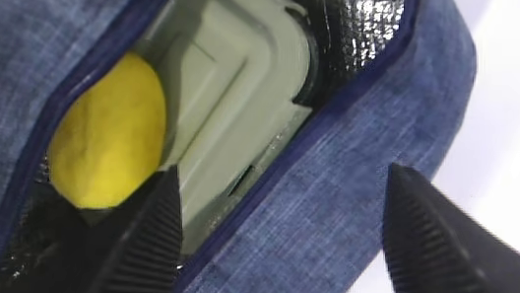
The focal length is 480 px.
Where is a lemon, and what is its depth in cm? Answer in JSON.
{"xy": [109, 132], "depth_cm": 19.4}
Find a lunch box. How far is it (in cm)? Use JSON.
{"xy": [231, 89], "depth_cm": 21.0}
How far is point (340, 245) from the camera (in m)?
0.168
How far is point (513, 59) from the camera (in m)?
0.225
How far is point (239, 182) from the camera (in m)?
0.213
